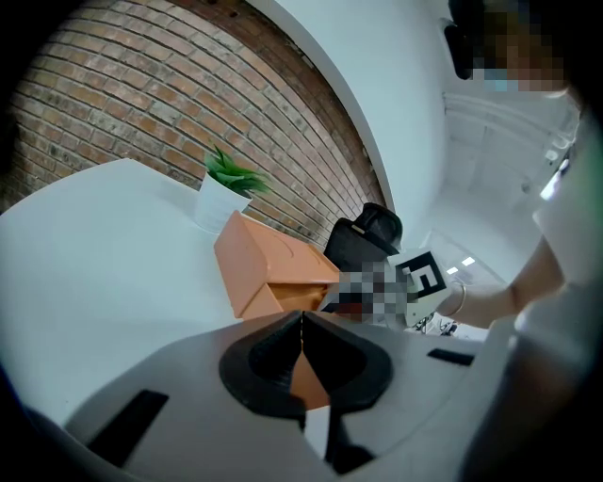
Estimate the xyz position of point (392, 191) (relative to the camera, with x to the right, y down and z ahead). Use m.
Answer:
(0.741, -0.399, 1.009)

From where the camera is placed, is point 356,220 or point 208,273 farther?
point 356,220

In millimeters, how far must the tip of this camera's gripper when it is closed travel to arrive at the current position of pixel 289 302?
143

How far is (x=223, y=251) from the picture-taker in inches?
7.96

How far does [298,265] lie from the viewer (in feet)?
0.746

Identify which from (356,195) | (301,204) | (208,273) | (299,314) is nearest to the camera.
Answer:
(299,314)

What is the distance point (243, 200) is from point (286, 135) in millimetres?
484

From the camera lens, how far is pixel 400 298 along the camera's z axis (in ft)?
0.542

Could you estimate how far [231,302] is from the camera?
0.161 metres

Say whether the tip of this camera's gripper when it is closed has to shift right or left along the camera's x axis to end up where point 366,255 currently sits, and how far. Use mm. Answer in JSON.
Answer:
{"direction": "right", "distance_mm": 310}

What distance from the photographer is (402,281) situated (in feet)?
0.553

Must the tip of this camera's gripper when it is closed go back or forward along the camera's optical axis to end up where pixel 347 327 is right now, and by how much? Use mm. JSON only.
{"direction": "back", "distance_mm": 33}

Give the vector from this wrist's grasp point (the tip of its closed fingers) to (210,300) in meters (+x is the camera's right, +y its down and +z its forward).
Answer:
(-0.116, 0.019, 0.036)

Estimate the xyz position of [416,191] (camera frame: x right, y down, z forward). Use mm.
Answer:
(1332, -565, 1328)

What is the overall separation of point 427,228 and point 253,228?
9.808 ft

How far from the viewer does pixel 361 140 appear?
742mm

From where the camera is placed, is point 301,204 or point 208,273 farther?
point 301,204

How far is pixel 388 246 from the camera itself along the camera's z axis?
0.576 meters

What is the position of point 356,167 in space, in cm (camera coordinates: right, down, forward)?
(36.7, -48.8, 84.8)

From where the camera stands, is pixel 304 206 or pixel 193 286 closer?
pixel 193 286

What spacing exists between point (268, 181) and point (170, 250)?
55.2 cm

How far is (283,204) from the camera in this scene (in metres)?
0.733

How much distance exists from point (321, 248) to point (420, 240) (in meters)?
2.170

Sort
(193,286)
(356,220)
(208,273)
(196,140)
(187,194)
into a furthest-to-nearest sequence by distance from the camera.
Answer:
(356,220) > (196,140) > (187,194) > (208,273) > (193,286)

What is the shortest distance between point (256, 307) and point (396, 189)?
4.328ft

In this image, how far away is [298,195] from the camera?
0.749 meters

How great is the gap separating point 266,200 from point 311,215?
31.6 centimetres
